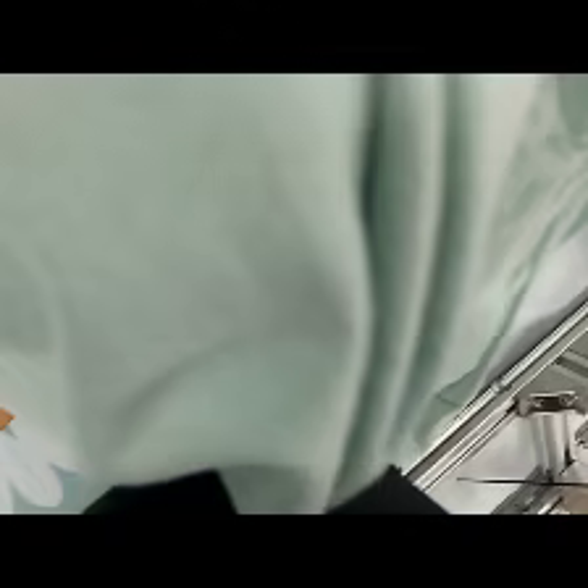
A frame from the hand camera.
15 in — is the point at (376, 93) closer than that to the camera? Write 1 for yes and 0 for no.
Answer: 1
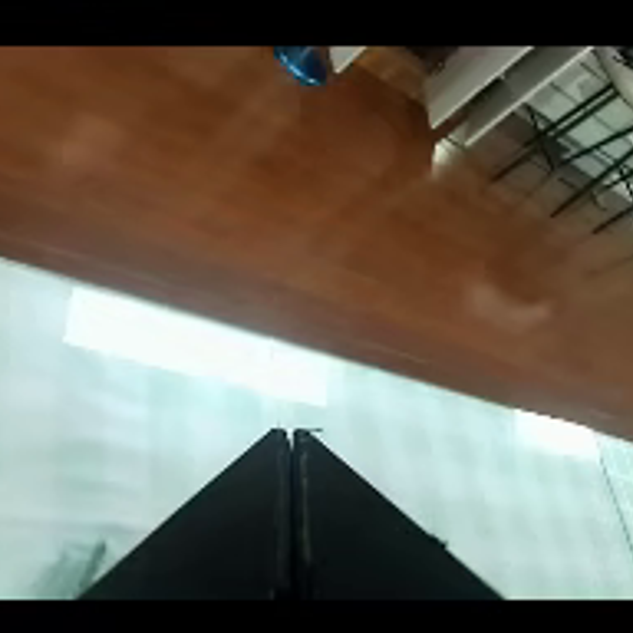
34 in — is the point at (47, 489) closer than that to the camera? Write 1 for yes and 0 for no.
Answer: 1
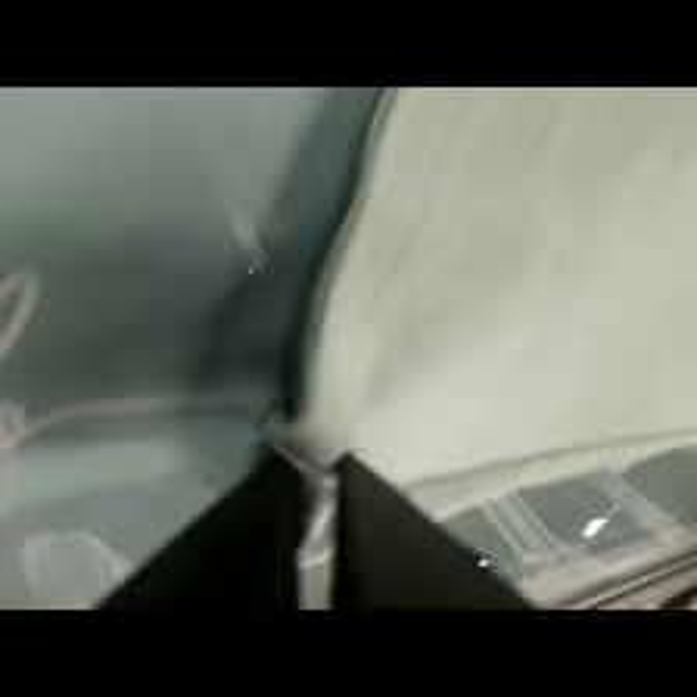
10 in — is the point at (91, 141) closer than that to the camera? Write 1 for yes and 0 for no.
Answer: 1
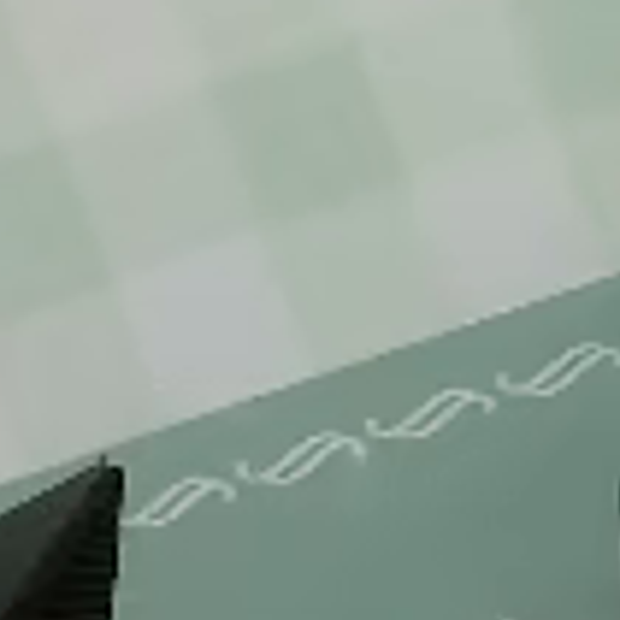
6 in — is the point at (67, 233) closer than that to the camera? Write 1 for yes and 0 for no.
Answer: 0
